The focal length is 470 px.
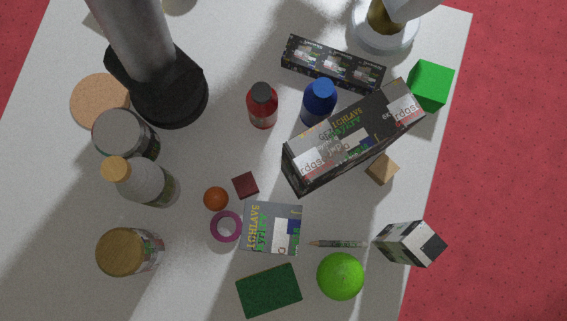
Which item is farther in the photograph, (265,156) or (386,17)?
(265,156)

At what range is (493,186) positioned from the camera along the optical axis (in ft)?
4.97

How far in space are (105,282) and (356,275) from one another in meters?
0.39

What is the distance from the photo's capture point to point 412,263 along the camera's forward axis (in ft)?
2.01

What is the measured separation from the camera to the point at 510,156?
153.4 cm

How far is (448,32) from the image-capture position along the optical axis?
811mm

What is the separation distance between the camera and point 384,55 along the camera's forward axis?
0.79 metres

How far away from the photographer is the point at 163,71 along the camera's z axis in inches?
24.09

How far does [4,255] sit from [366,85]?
2.074 feet

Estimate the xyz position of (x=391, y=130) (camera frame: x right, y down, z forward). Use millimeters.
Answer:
(130, -36, 564)

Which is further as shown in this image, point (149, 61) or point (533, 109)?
point (533, 109)

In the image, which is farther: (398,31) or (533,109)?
(533,109)

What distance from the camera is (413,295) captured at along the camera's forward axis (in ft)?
4.77

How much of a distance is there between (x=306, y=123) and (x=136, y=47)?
1.040ft

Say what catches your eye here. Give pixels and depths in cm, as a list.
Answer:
- ball (215, 198): 71.7 cm
- box (271, 227): 56.5 cm
- sponge (268, 290): 69.8 cm

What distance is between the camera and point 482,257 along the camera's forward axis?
1478 millimetres

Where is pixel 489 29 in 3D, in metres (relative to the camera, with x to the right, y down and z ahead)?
(0.704, -0.447, 1.607)

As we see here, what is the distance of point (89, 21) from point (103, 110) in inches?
6.37
